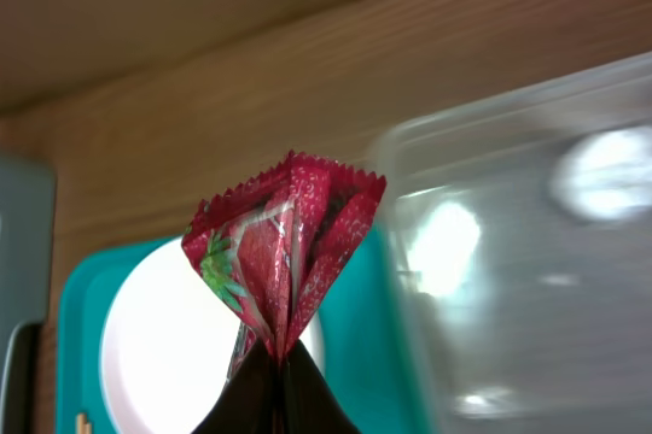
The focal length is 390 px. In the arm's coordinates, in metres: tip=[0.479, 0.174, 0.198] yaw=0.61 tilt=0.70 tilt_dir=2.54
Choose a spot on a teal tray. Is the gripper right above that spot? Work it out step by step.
Teal tray: pixel (370, 368)
Going straight down, the gripper lands at: (357, 322)
Error right in the image ≈ 0.008 m
Error up in the image ≈ -0.031 m
Image right, in the arm's axes = (cos(yaw), sin(yaw)) = (cos(0.61), sin(0.61)) = (0.820, 0.573)
Image up, in the arm's axes = (-sin(yaw), cos(yaw)) = (-0.573, 0.820)
Move = error right × image right + error up × image up = 0.008 × (0.820, 0.573) + (-0.031) × (-0.573, 0.820) = (0.024, -0.021) m
Target = tip + move = (0.479, 0.174) + (0.024, -0.021) = (0.503, 0.153) m
Length of the move = √(0.024² + (-0.021)²) = 0.032 m
Lined up (within 0.02 m)? 0.032 ≥ 0.02, so no
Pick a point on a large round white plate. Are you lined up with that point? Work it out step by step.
Large round white plate: pixel (166, 350)
Going straight down, the gripper lands at: (357, 322)
Error right in the image ≈ -0.153 m
Error up in the image ≈ -0.024 m
Image right, in the arm's axes = (cos(yaw), sin(yaw)) = (cos(0.61), sin(0.61)) = (0.820, 0.573)
Image up, in the arm's axes = (-sin(yaw), cos(yaw)) = (-0.573, 0.820)
Move = error right × image right + error up × image up = -0.153 × (0.820, 0.573) + (-0.024) × (-0.573, 0.820) = (-0.112, -0.107) m
Target = tip + move = (0.479, 0.174) + (-0.112, -0.107) = (0.367, 0.067) m
Length of the move = √((-0.112)² + (-0.107)²) = 0.155 m
Lined up (within 0.02 m)? 0.155 ≥ 0.02, so no
